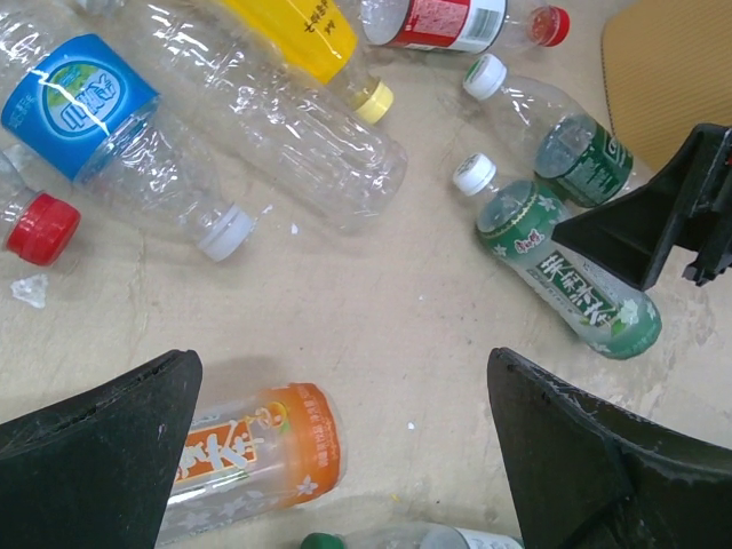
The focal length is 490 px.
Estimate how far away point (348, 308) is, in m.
0.344
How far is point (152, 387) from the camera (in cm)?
11.5
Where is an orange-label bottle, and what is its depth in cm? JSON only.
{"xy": [263, 452], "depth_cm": 24.1}
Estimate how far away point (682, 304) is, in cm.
56.5
